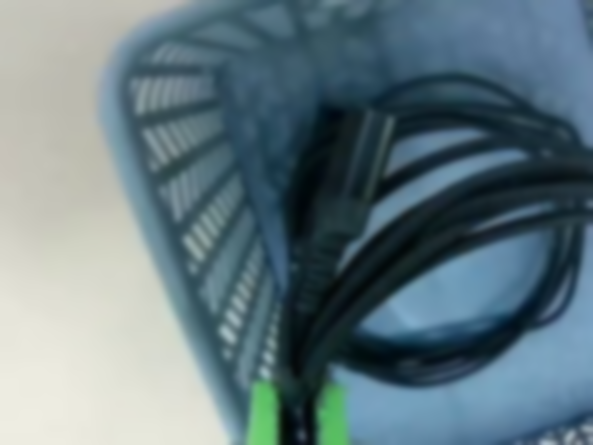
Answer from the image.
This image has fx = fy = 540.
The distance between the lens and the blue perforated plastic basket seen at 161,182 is 0.168 meters.
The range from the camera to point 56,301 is 0.309 meters.
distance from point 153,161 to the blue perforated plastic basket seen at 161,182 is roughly 0.008 meters
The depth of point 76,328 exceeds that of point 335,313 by 0.180 meters.
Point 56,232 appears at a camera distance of 0.295 meters.
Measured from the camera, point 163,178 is 0.169 meters away.
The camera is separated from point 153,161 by 0.164 meters.
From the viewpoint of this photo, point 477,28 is 0.251 meters away.
